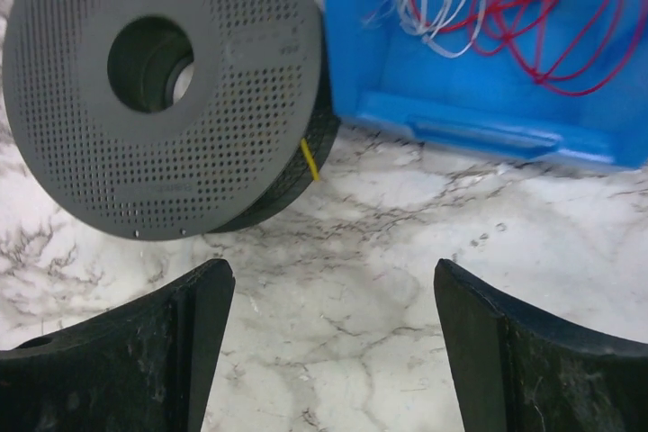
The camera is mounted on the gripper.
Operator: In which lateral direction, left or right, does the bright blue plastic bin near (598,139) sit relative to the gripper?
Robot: right
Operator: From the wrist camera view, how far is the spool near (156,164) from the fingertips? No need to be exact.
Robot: 13 centimeters
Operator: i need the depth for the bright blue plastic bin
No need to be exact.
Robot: 18 centimeters
